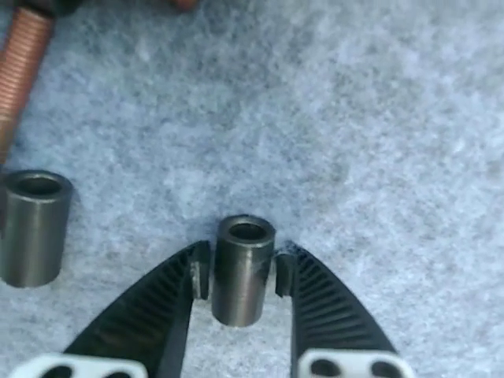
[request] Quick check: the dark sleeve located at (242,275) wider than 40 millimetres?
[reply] no
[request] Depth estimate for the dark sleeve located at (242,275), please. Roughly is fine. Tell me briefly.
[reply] The dark sleeve located at (242,275) is at a depth of 4 inches.
